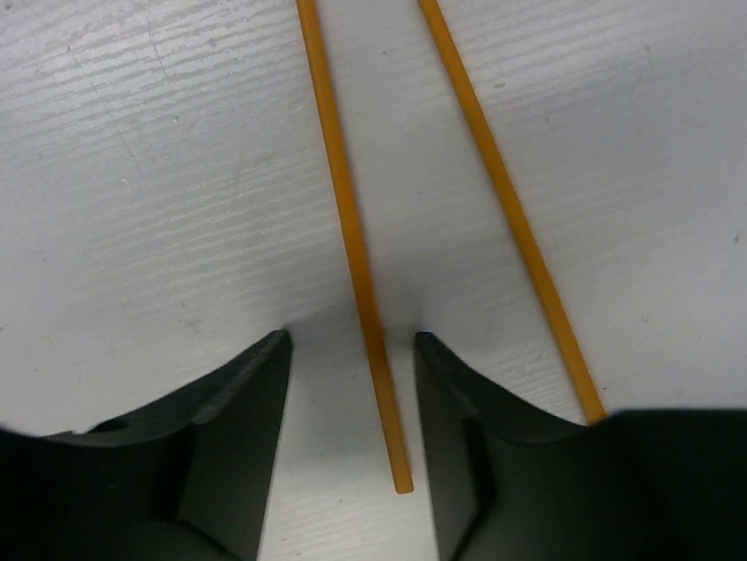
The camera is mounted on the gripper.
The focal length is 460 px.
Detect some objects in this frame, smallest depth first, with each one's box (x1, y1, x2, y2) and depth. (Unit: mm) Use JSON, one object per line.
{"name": "orange wooden stick", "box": [296, 0, 413, 494], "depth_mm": 135}
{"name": "orange wooden stick", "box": [420, 0, 606, 423], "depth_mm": 144}

